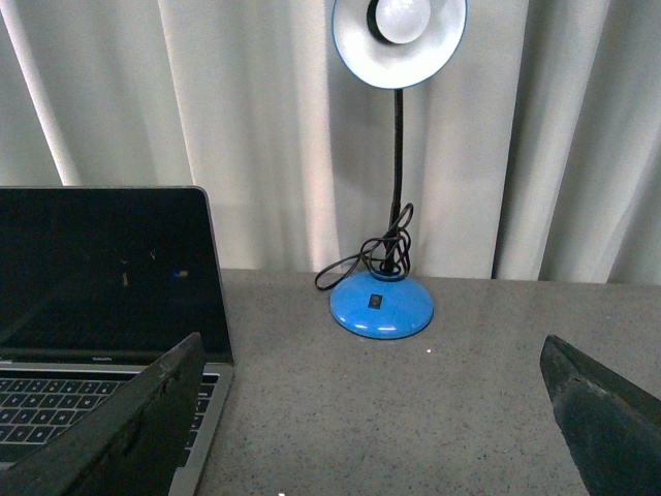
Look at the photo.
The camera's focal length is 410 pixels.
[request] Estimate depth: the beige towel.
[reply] Not in this picture
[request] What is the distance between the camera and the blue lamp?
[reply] 52.2 cm
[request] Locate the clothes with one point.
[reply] Not visible
